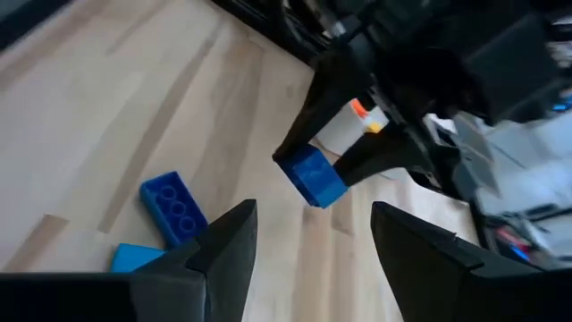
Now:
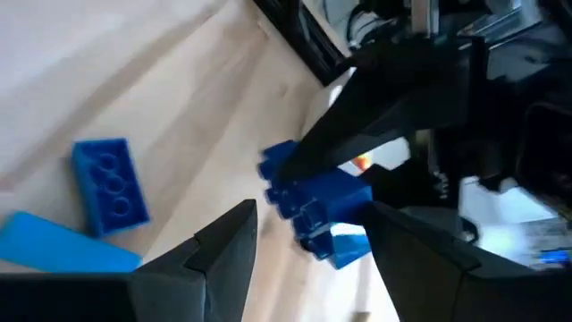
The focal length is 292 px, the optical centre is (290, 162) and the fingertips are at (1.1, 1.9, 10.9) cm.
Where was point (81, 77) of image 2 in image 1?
[130, 130]
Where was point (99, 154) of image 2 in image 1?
[160, 187]
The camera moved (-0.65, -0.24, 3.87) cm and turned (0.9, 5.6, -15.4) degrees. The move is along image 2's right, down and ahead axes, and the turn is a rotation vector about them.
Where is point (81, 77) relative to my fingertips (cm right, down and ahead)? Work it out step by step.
In image 1: (130, 130)
Lens distortion: small
With the camera's turn undone = (130, 130) rotated by (-0.9, -5.6, 15.4) degrees = (106, 85)
Disparity in x = 106 - 81 = 25 px
Pixels from centre = 106 - 290 = -184 px
Depth = (focal length · move right - pixels from centre · move ahead) / disparity = (292 · (-0.65) - (-184) · 3.87) / 25 = (-189.8 - (-712.08)) / 25 = 522.28 / 25 = 20.9 cm
Right of the camera ≈ -15.2 cm
Down from the camera ≈ -6.2 cm
From the fingertips = (right, down, depth) - fingertips = (-15.2, -6.2, 20.9) - (1.1, 1.9, 10.9) = (-16.3, -8.1, 10.0) cm
Between the fingers? no
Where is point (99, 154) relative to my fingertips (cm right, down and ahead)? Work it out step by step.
In image 1: (160, 187)
Lens distortion: small
With the camera's turn undone = (160, 187) rotated by (-0.9, -5.6, 15.4) degrees = (122, 152)
Disparity in x = 122 - 99 = 23 px
Pixels from centre = 122 - 290 = -168 px
Depth = (focal length · move right - pixels from centre · move ahead) / disparity = (292 · (-0.65) - (-168) · 3.87) / 23 = (-189.8 - (-650.16)) / 23 = 460.36 / 23 = 20.0 cm
Right of the camera ≈ -13.3 cm
Down from the camera ≈ -0.6 cm
From the fingertips = (right, down, depth) - fingertips = (-13.3, -0.6, 20.0) - (1.1, 1.9, 10.9) = (-14.4, -2.5, 9.1) cm
Between the fingers? no
